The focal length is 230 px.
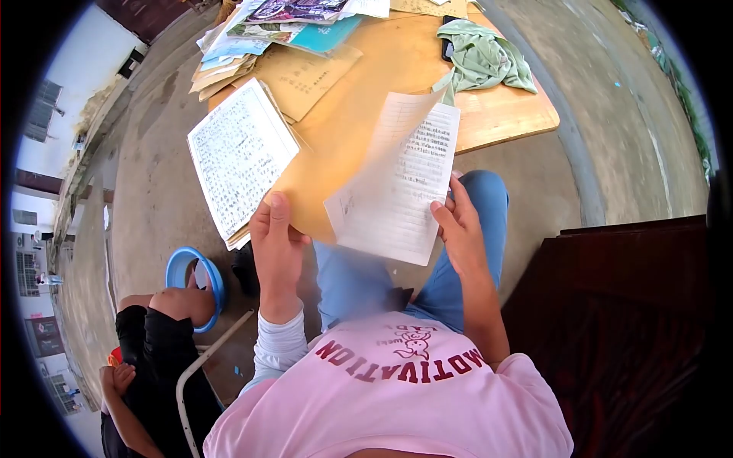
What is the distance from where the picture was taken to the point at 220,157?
338 millimetres

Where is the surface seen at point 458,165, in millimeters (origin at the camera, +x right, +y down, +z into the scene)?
(372, -264, 881)

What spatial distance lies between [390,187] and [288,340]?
25.9cm

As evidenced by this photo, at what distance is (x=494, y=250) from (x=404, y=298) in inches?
9.73

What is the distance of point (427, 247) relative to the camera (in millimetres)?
326

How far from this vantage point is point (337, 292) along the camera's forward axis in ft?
1.524

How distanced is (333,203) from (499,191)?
0.325m

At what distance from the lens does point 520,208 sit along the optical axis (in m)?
0.801

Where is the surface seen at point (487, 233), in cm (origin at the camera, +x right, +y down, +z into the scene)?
(20.7, 0.5, 37.0)

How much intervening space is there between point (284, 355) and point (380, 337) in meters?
0.144

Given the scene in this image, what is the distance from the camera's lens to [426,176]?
0.319 metres

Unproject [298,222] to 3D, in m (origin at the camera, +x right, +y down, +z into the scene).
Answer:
(-0.074, -0.009, 0.242)

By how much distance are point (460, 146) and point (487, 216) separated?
0.430ft

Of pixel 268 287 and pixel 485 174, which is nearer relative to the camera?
pixel 268 287

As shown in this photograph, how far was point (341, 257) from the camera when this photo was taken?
1.459 ft

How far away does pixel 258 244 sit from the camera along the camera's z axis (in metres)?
0.232

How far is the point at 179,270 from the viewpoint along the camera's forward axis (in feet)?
2.650

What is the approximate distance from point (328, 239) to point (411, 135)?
189 mm

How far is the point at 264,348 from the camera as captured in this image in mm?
289
